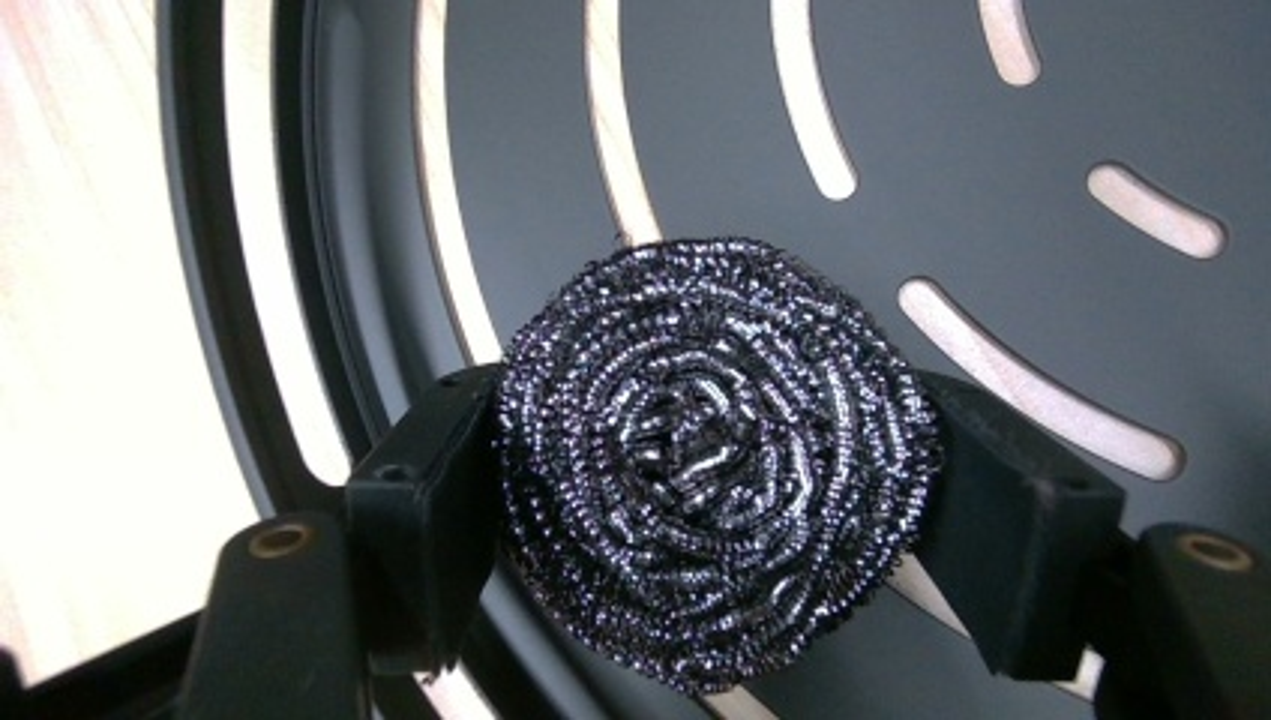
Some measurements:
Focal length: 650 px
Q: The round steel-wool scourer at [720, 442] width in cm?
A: The width of the round steel-wool scourer at [720, 442] is 5.3cm.
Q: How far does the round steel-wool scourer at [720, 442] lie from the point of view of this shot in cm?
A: The range from the camera to the round steel-wool scourer at [720, 442] is 7.6cm.
